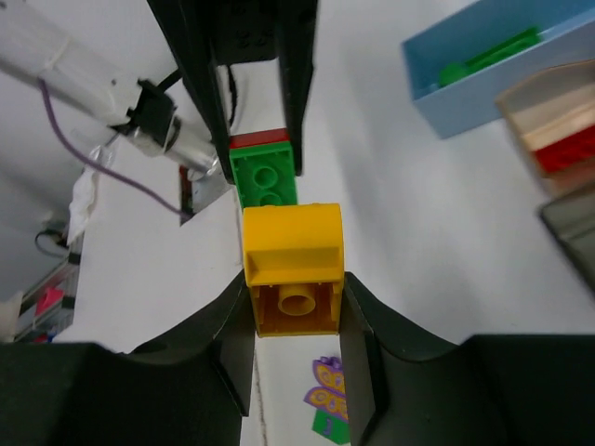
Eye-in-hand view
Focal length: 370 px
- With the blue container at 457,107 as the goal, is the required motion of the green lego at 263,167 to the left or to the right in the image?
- Right.
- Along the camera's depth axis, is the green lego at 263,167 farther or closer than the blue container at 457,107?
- Closer.
